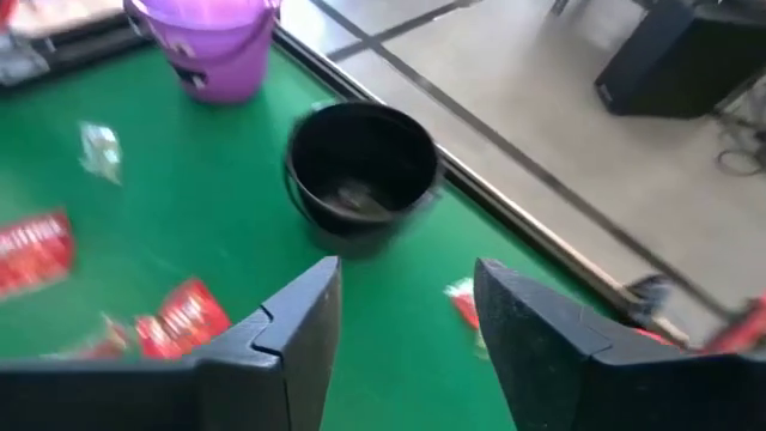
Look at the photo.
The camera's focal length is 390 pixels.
* **fingers to the shiny red candy packet at 36,240 forward along the gripper's pointing direction:** 0.24 metres
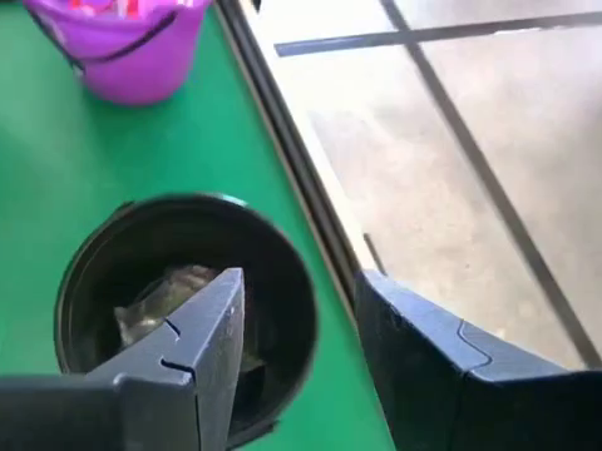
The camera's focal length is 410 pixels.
* **fingers to the black bowl at 200,229 forward along the gripper's pointing direction:** 0.17 metres
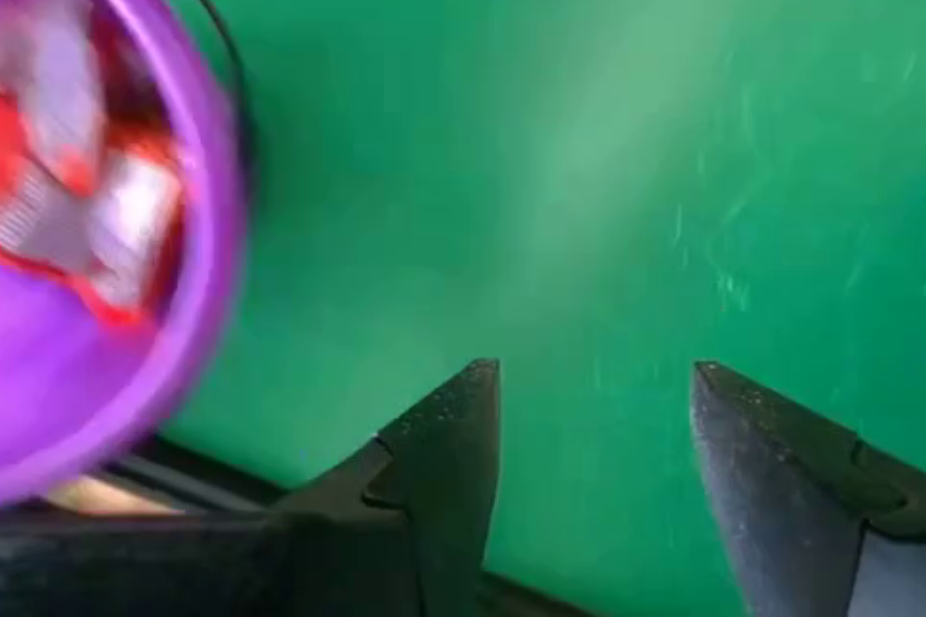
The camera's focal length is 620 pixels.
* **fingers to the purple bowl at 50,386 forward along the gripper's pointing direction:** 0.08 metres
